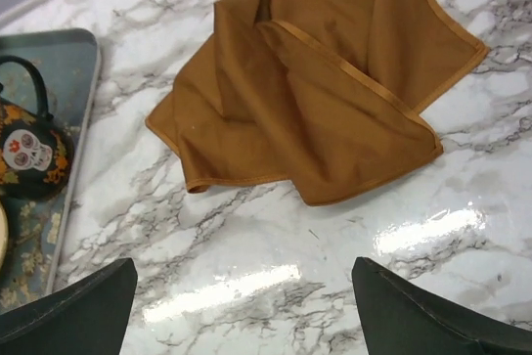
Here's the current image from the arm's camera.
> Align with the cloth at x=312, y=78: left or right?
Right, as far as I can tell.
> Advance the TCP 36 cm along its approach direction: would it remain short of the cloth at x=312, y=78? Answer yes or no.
no
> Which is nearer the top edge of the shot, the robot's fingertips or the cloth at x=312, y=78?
The cloth at x=312, y=78 is closer to the top edge than the robot's fingertips.
